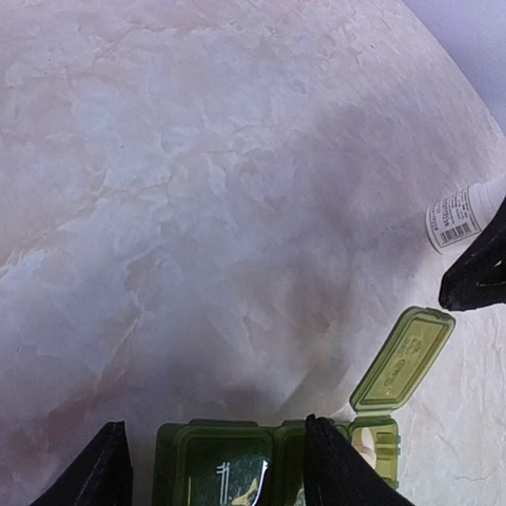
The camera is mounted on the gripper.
The separation between the fingertips and the white bottle measures 178 mm.
For alignment with the lid located at (422, 331), the direction of travel is right.
As shown by the wrist cam, the gripper reaches the lid located at (422, 331) in aim by moving up.
To be level with the lid located at (422, 331), the gripper must still advance 19 mm.
